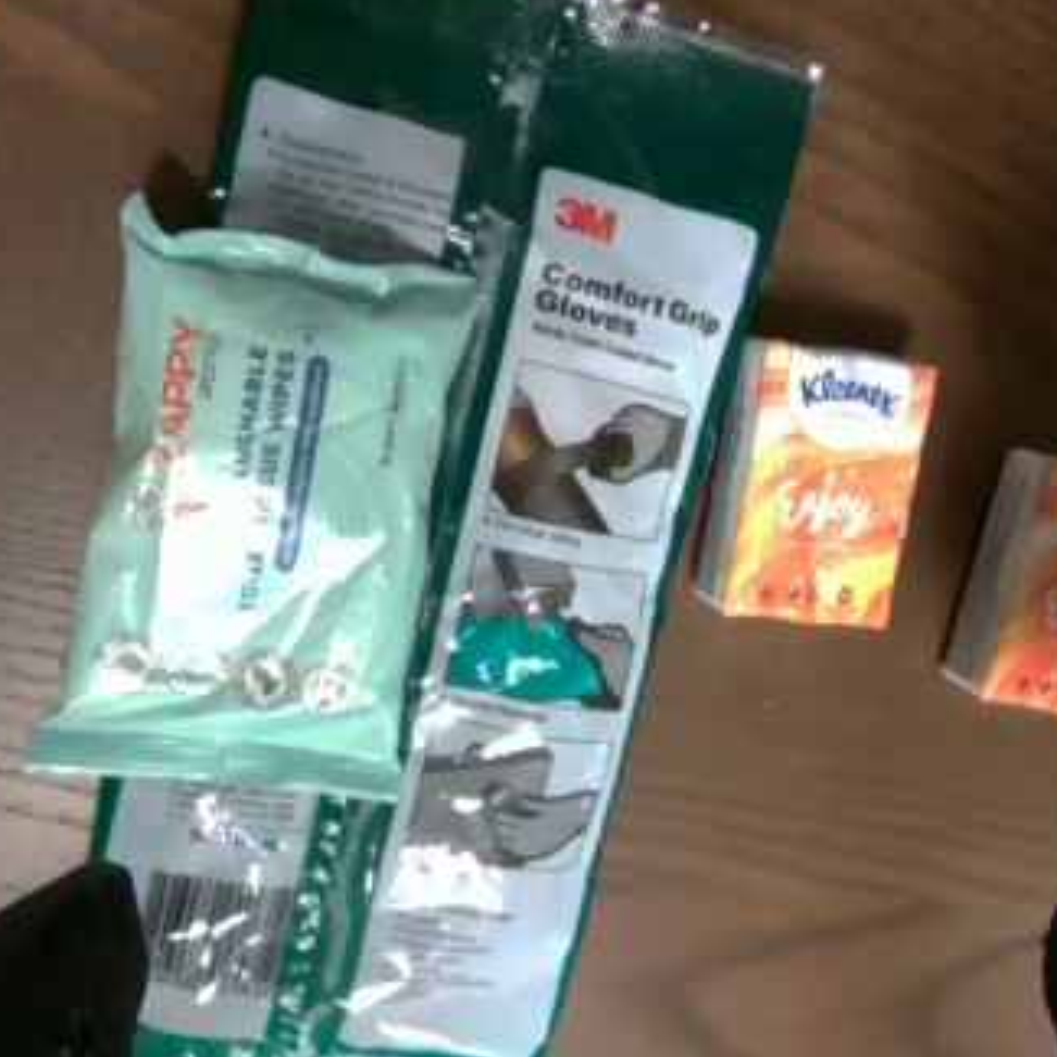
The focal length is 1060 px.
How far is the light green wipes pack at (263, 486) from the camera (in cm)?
24.5
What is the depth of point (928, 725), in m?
0.340
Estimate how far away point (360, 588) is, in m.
0.245
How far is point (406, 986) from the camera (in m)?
0.289
